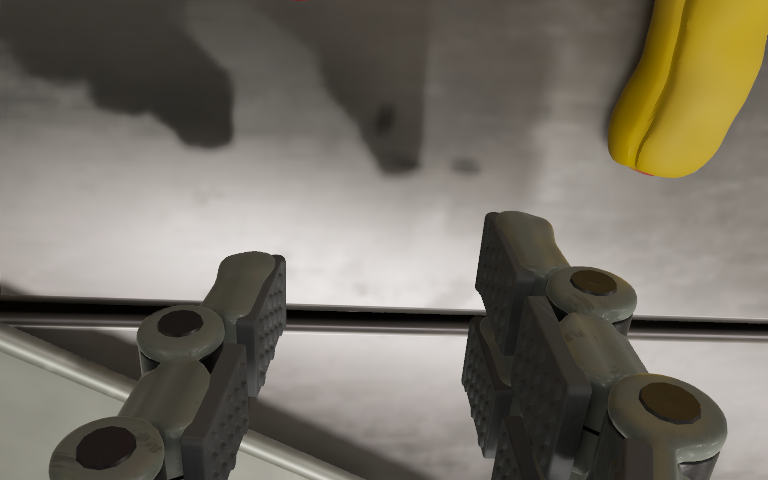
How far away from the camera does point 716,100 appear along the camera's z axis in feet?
0.591

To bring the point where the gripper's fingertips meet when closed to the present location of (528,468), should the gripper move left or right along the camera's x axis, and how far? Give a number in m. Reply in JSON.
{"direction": "right", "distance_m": 0.025}

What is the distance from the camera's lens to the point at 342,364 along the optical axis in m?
0.222

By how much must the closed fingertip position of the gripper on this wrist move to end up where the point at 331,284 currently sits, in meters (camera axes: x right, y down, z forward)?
(-0.015, -0.002, 0.065)

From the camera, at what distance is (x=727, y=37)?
0.175m

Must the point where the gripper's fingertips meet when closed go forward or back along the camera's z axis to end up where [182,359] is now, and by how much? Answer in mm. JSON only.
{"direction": "back", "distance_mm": 30}

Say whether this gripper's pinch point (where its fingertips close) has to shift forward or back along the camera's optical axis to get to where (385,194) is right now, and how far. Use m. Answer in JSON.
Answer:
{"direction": "forward", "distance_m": 0.056}

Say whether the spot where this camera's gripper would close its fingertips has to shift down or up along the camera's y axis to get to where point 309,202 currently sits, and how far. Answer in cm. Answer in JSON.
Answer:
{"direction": "up", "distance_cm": 2.7}

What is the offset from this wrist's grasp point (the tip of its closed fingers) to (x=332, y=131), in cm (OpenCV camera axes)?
(-1.3, -4.6, 4.5)

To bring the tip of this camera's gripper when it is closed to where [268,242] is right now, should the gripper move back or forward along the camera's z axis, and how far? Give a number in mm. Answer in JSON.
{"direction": "forward", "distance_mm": 55}

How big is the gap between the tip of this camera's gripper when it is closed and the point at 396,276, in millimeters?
69

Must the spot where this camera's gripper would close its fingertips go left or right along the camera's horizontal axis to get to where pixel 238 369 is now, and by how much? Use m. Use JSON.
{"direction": "left", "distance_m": 0.023}

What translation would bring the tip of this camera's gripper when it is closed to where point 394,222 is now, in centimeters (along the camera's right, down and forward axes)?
(0.4, -2.1, 6.1)

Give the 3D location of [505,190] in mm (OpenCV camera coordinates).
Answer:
(37, -15, 209)

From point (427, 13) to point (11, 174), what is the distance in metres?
0.116

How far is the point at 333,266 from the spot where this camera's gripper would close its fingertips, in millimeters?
65

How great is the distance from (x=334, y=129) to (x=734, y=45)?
10.6cm

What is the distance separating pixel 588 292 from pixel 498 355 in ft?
0.107

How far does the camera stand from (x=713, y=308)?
0.804 ft

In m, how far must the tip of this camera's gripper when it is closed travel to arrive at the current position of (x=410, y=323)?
0.081
